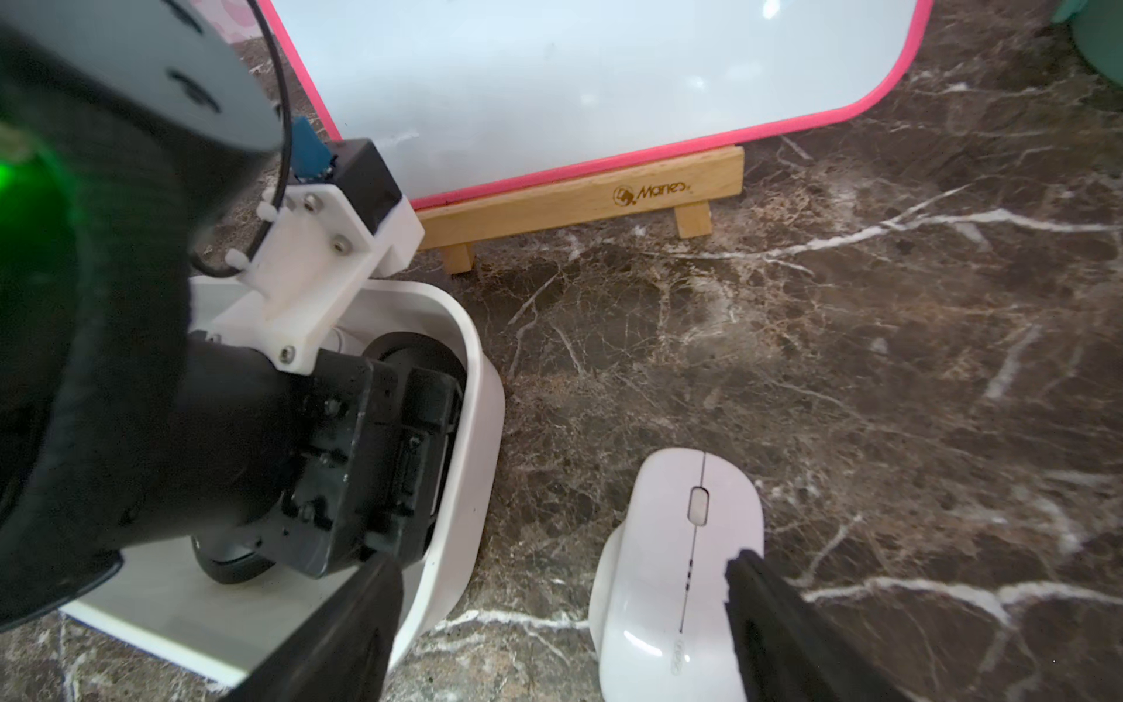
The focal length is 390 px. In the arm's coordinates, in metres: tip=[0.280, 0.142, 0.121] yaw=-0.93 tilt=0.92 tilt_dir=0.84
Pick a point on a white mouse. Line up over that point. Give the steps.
White mouse: at (696, 518)
Spot straight below the gripper: (608, 564)
Offset right in the picture ≈ 0.038 m
Offset up in the picture ≈ 0.018 m
Picture right, in the arm's axes = (cos(yaw), sin(yaw)) = (cos(-0.93), sin(-0.93)) = (0.598, -0.802)
Picture up, in the arm's axes = (-sin(yaw), cos(yaw)) = (0.802, 0.598)
Move = offset right * picture right + offset up * picture up = 0.038 * (0.598, -0.802) + 0.018 * (0.802, 0.598) = (0.037, -0.020) m
Target = tip + move = (0.280, 0.142) + (0.037, -0.020) = (0.317, 0.122) m
Distance to move = sqrt(0.037^2 + (-0.020)^2) = 0.042 m
Lined up already (within 0.02 m)? 0.042 >= 0.02, so no
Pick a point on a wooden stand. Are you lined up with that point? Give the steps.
Wooden stand: at (684, 181)
Spot straight below the gripper: (608, 564)
Offset right in the picture ≈ 0.049 m
Offset up in the picture ≈ 0.157 m
Picture right, in the arm's axes = (cos(yaw), sin(yaw)) = (cos(-0.93), sin(-0.93)) = (0.598, -0.802)
Picture up, in the arm's axes = (-sin(yaw), cos(yaw)) = (0.802, 0.598)
Move = offset right * picture right + offset up * picture up = 0.049 * (0.598, -0.802) + 0.157 * (0.802, 0.598) = (0.155, 0.055) m
Target = tip + move = (0.280, 0.142) + (0.155, 0.055) = (0.435, 0.197) m
Distance to move = sqrt(0.155^2 + 0.055^2) = 0.164 m
Lined up (within 0.02 m)? 0.164 >= 0.02, so no
